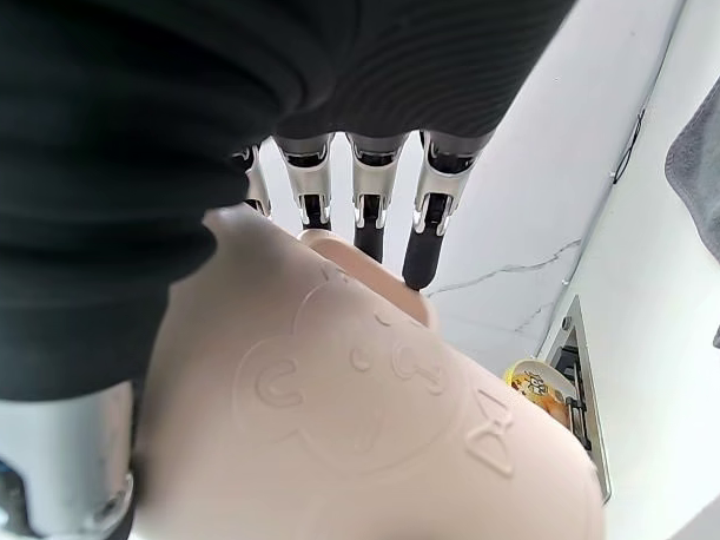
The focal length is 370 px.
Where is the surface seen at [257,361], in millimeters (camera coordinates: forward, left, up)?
(81, 23, -21)

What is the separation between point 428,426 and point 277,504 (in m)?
0.037

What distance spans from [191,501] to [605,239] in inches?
28.40

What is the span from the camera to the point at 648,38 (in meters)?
0.584

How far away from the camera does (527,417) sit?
0.328 ft

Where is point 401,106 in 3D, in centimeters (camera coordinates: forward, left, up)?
(7.6, -0.8, 3.2)

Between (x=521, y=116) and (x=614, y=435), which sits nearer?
(x=614, y=435)

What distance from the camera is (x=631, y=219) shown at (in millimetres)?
557

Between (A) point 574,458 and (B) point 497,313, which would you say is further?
(B) point 497,313

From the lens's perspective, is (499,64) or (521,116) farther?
(521,116)

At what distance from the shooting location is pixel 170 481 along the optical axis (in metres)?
0.071

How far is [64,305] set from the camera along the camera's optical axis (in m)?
0.046

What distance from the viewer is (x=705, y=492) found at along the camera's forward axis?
26.1cm

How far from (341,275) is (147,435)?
59 millimetres

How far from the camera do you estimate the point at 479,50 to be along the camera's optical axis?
6.4cm

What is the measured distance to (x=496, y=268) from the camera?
82.5 cm

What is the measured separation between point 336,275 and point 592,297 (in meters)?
0.640

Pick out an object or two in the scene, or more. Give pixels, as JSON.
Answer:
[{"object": "cup", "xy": [367, 452]}]
